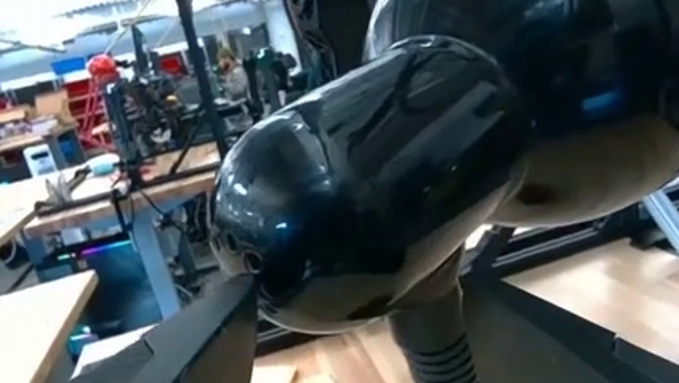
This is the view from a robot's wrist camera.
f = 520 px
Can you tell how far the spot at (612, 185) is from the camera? I'd estimate 14.1 centimetres.
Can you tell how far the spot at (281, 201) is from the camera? I'd estimate 10.4 centimetres.
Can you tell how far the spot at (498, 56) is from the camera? I'd estimate 12.7 centimetres.
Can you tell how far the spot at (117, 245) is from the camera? I'd estimate 209.0 centimetres.
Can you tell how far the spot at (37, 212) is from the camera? I'd estimate 202.0 centimetres.
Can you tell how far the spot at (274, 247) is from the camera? I'd estimate 10.3 centimetres.
